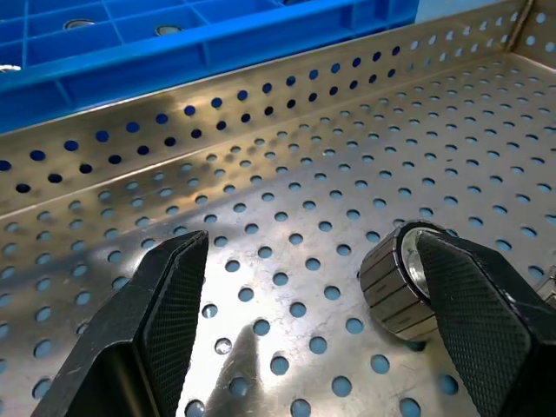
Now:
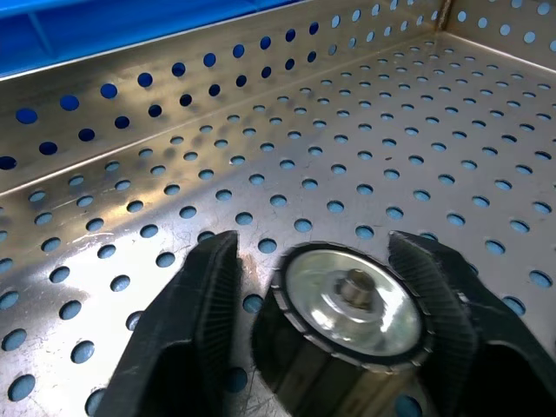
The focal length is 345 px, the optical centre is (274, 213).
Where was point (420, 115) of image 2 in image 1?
[481, 127]
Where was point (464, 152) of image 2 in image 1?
[514, 160]
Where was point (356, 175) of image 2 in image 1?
[422, 171]
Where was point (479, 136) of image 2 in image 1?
[530, 148]
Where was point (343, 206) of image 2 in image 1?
[411, 192]
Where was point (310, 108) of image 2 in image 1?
[387, 115]
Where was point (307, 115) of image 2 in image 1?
[384, 121]
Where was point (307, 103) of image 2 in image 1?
[384, 111]
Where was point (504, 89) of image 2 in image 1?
out of view
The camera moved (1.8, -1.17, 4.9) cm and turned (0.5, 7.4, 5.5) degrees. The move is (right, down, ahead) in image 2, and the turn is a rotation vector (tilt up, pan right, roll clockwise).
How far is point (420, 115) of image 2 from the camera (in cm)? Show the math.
Same point in image 1: (481, 127)
Lens distortion: small
Corrected for the turn = (481, 127) rotated by (-0.5, -7.4, -5.5) degrees = (416, 119)
Shift in x = 416 - 420 = -4 px, too small to triangulate
Depth by eye: about 16.8 cm
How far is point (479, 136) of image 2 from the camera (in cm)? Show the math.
Same point in image 1: (530, 148)
Lens distortion: small
Corrected for the turn = (530, 148) rotated by (-0.5, -7.4, -5.5) degrees = (460, 136)
Shift in x = 460 - 479 = -19 px
Pixels from centre = 460 - 274 = 186 px
Depth = (focal length * move right - pixels from centre * move ahead) / shift = (345 * 1.8 - 186 * 4.9) / (-19) = (621 - 911.4) / (-19) = -290.4 / (-19) = 15.3 cm
